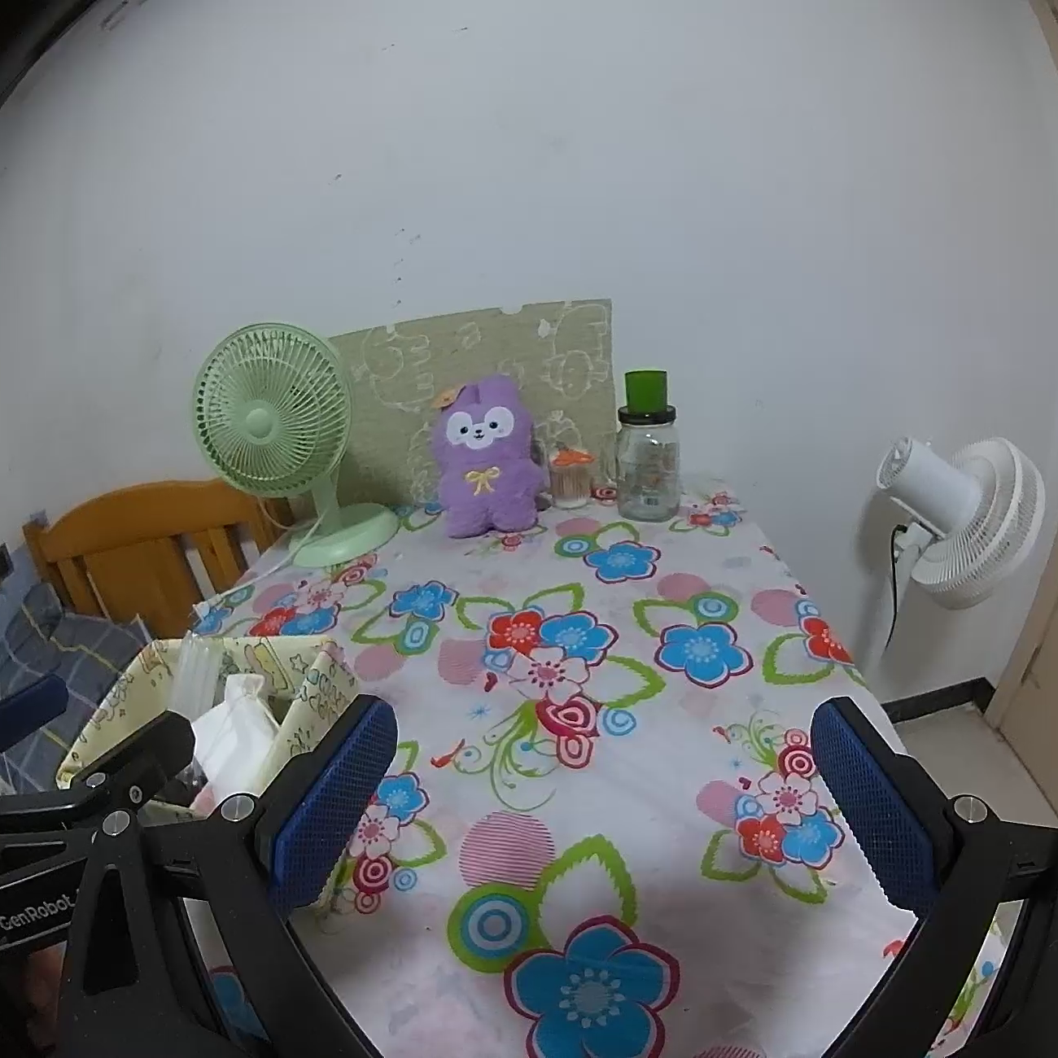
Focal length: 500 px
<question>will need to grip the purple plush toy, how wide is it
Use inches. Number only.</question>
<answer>5.2</answer>
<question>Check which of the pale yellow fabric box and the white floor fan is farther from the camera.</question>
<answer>white floor fan</answer>
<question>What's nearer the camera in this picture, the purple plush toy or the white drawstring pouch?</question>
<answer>white drawstring pouch</answer>
